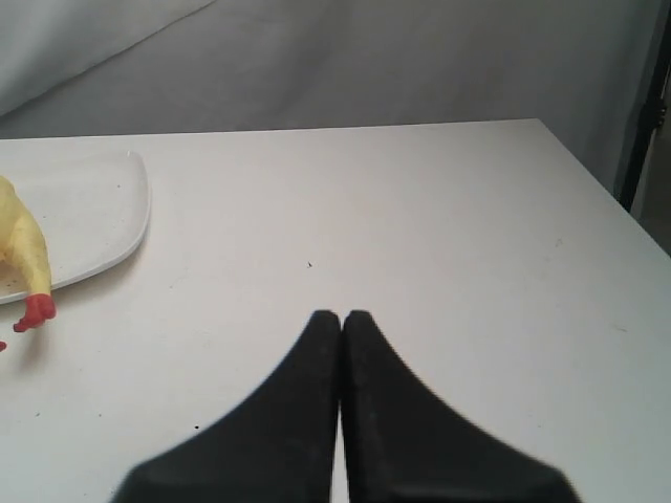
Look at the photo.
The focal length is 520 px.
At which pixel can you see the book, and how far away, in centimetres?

book not visible

How far is the plate from me, looking through this camera, in centimetres?

~51.0 cm

Estimate depth: the spot at [96, 189]. I need it in centimetres.

~54.3 cm

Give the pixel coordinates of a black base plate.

black base plate not visible

Of the spot at [317, 37] and the chicken, which is a longer way from the camera?

the spot at [317, 37]

